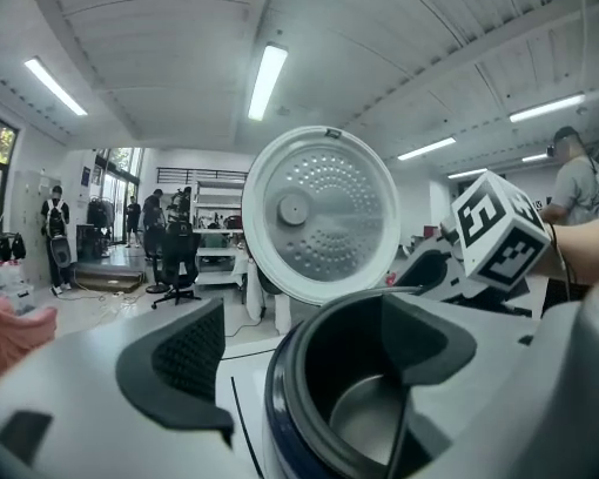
- Which lies at a shorter distance from the camera: the spot at pixel <352, 103> or the spot at pixel <316, 251>?
- The spot at pixel <316, 251>.
- How far does the camera sit from the spot at pixel <342, 217>? (Unit: metres) A rough figure will do.
- 0.3 m.
- closest to cam between the spot at pixel <328, 86> and the spot at pixel <382, 152>?
- The spot at pixel <328, 86>.
- The spot at pixel <219, 248> is less than 1.7 m from camera, true?
- No.
- How far away from the viewer does the spot at pixel <415, 115> sit? (Unit: metres) A rough figure will do.
- 2.1 m.
